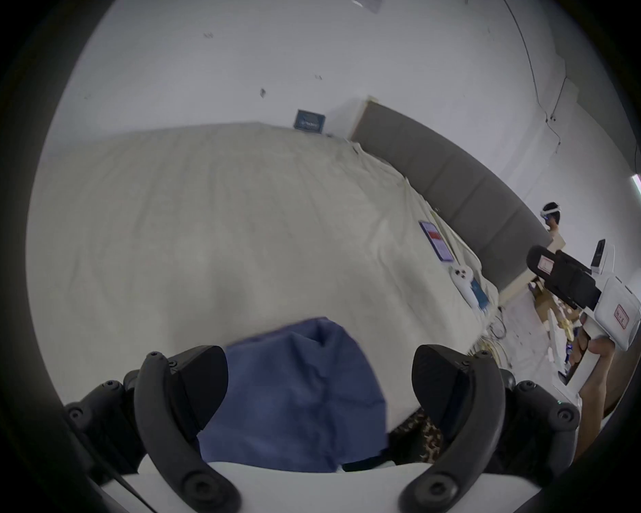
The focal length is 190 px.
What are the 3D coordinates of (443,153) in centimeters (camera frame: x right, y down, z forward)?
(48.5, -40.7, 59.0)

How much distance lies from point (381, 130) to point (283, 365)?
1.068 metres

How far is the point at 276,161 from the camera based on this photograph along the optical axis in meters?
0.549

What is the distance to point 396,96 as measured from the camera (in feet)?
3.136

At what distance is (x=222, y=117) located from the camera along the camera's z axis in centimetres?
72.8

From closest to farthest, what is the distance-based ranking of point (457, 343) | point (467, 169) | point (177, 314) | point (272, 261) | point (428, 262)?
point (177, 314), point (272, 261), point (457, 343), point (428, 262), point (467, 169)

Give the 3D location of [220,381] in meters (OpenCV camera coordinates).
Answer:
(-0.051, 0.063, 0.076)

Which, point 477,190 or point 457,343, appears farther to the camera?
point 477,190

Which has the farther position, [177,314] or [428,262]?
[428,262]

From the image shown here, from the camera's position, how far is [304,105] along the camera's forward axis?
85.7 cm

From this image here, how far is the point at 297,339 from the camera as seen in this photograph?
23.8 centimetres

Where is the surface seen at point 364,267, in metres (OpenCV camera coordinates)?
(0.091, 0.022, 0.389)

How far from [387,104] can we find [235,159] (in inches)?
45.43

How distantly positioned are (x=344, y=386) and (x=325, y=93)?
49.19 inches

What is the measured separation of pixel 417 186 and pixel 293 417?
0.863m

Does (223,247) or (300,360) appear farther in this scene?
(223,247)

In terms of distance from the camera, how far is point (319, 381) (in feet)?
0.709

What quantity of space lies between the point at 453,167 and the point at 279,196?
0.644 metres

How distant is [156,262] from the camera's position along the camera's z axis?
0.232 m

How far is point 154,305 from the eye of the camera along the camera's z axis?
196 millimetres

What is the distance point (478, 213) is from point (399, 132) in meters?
0.525

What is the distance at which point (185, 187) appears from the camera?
13.83 inches

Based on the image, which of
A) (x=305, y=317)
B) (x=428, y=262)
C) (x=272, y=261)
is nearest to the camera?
(x=305, y=317)
